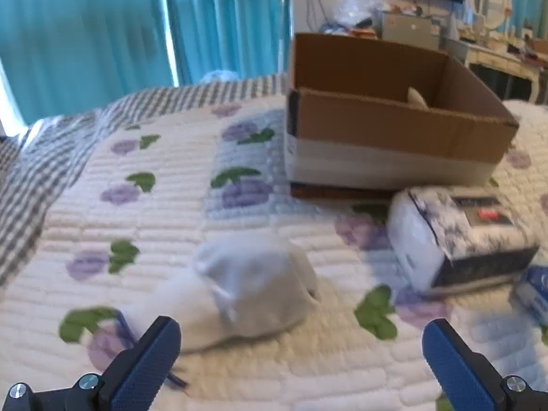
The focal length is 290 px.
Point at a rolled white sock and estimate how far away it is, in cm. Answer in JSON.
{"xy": [250, 288], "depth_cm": 15.2}
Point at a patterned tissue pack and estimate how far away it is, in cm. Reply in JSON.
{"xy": [458, 231], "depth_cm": 18.1}
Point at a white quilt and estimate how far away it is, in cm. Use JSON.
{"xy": [301, 392], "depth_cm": 15.7}
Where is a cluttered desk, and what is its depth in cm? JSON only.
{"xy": [491, 46], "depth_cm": 139.7}
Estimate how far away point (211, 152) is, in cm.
32.4
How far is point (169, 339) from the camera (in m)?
0.096
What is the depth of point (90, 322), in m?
0.154
